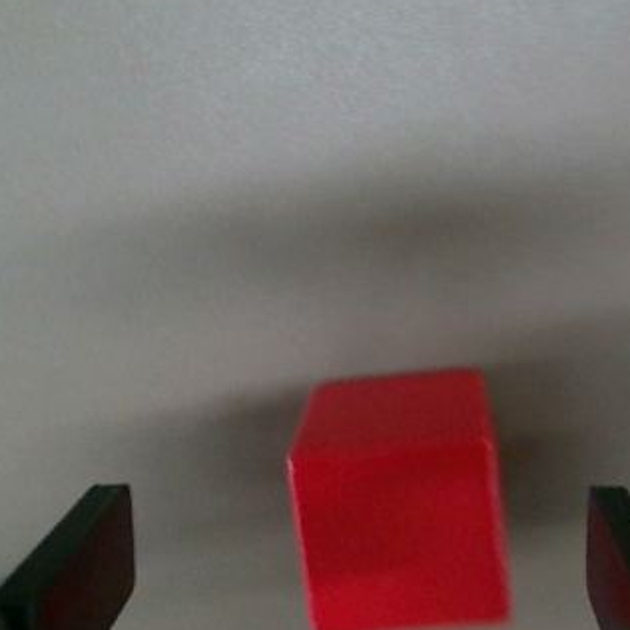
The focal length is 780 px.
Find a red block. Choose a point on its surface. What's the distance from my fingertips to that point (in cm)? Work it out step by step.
Where the fingertips would meet: at (362, 504), depth ~ 16.4 cm
Red block: at (393, 457), depth ~ 18.0 cm
Forward = object depth - fingertip depth = 18.0 - 16.4 = 1.6 cm
Right of the fingertips ~ 0.6 cm
Down from the fingertips ~ -0.5 cm
Total distance = sqrt(forward**2 + right**2 + down**2) = sqrt(1.6**2 + 0.6**2 + (-0.5)**2) = 1.8 cm
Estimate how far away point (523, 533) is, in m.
0.233
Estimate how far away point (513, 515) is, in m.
0.232
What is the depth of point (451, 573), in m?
0.183
